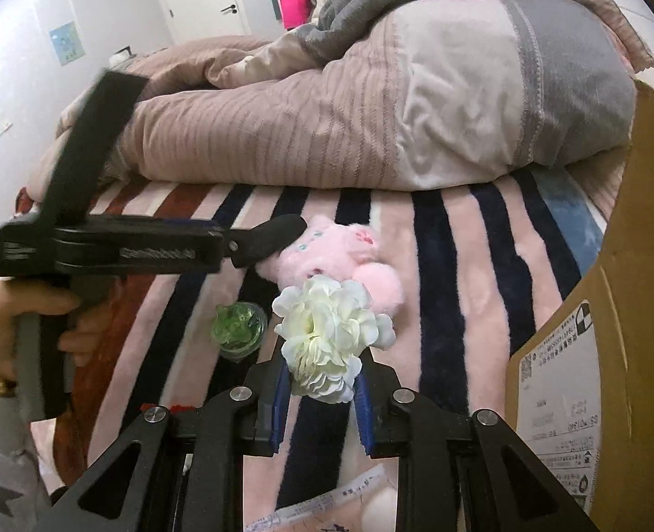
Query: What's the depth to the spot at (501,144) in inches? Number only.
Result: 8.4
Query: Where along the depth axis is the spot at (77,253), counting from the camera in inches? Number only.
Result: 3.2
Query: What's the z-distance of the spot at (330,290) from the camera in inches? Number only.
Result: 4.4
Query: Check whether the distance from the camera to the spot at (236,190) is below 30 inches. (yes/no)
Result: Yes.
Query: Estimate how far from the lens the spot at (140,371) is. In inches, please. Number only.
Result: 7.2
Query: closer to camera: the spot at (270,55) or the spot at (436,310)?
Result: spot at (436,310)
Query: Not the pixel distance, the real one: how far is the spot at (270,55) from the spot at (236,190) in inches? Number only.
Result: 8.8
